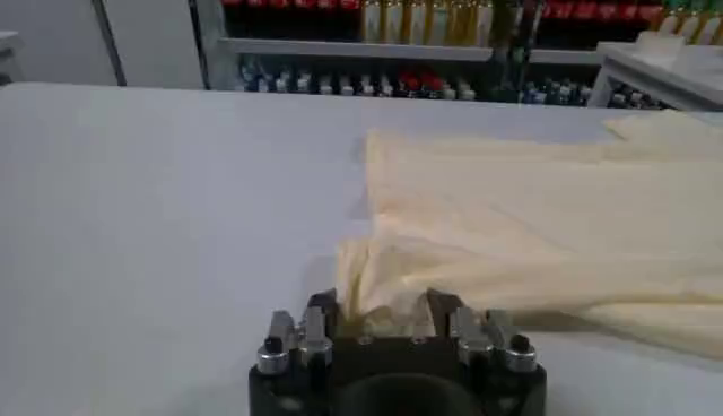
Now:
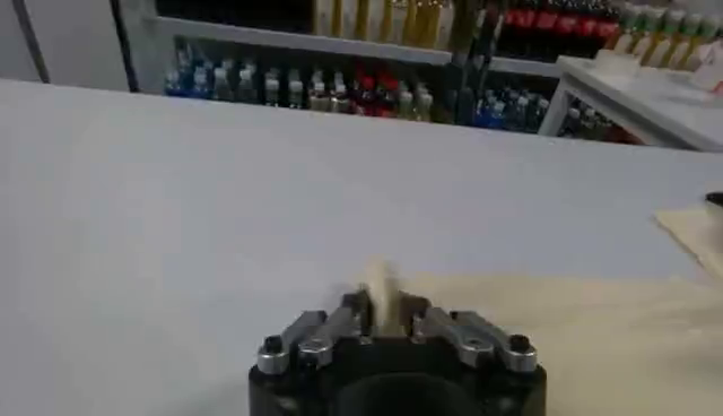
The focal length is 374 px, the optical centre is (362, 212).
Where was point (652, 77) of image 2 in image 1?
[700, 54]
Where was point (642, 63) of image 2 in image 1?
[689, 42]
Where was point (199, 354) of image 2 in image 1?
[338, 238]
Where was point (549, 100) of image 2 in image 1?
[592, 87]
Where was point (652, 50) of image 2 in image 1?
[700, 29]
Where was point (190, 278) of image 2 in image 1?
[320, 200]
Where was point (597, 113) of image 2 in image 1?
[643, 97]
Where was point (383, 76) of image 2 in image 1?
[427, 76]
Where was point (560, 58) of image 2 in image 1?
[600, 44]
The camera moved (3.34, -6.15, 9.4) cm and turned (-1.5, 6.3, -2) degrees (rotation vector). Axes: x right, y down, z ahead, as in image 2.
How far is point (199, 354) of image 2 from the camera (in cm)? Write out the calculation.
Match in image 1: (338, 238)
Lens distortion: small
Corrected for the turn = (338, 238) rotated by (1.5, -6.3, 2) degrees = (296, 227)
Shift in y = 227 - 354 = -127 px
Pixels from centre = 227 - 212 = 15 px
Depth = (focal length * move down - pixels from centre * move ahead) / shift = (374 * (-6.15) - 15 * 9.4) / (-127) = (-2300.1 - 141) / (-127) = -2441.1 / (-127) = 19.2 cm
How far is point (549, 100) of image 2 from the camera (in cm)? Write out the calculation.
Match in image 1: (592, 87)
Lens distortion: small
Corrected for the turn = (592, 87) rotated by (1.5, -6.3, 2) degrees = (544, 91)
Shift in y = 91 - 100 = -9 px, too small to triangulate
Depth by eye ≈ 135.6 cm
